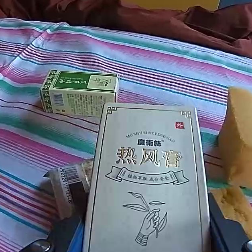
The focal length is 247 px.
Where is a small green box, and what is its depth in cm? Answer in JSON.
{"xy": [80, 94], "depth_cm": 21.4}
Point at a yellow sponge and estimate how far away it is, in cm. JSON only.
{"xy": [249, 142], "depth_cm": 16.6}
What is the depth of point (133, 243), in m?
0.090
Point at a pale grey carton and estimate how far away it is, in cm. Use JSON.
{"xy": [148, 174], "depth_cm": 11.0}
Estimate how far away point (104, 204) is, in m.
0.100
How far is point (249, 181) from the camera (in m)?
0.191
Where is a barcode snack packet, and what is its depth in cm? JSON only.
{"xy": [68, 182], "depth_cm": 16.8}
